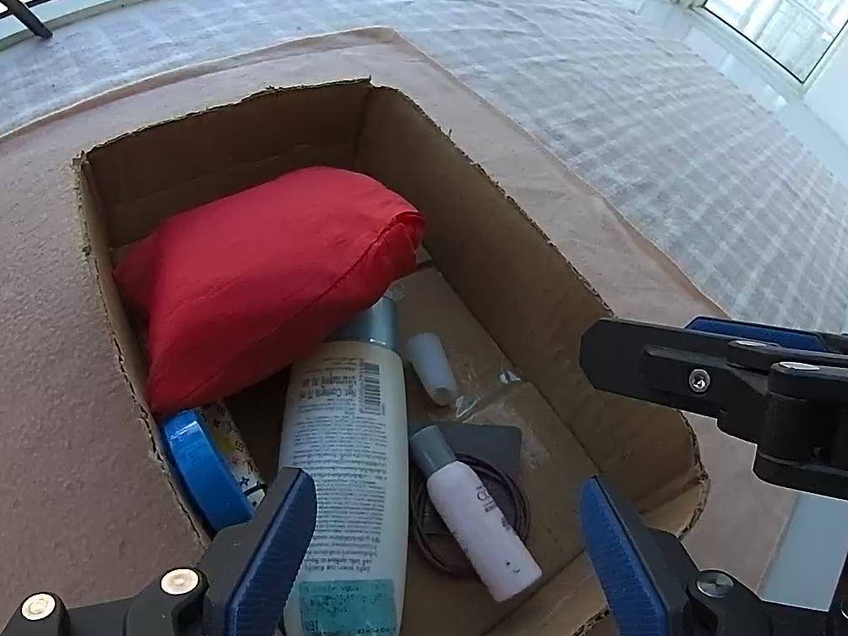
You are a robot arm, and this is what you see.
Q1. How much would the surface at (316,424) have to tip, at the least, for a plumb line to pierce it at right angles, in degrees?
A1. About 24 degrees.

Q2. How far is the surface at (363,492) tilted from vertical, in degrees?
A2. About 87 degrees.

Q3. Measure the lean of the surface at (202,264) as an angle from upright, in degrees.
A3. About 69 degrees.

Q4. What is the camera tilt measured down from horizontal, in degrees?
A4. About 52 degrees.

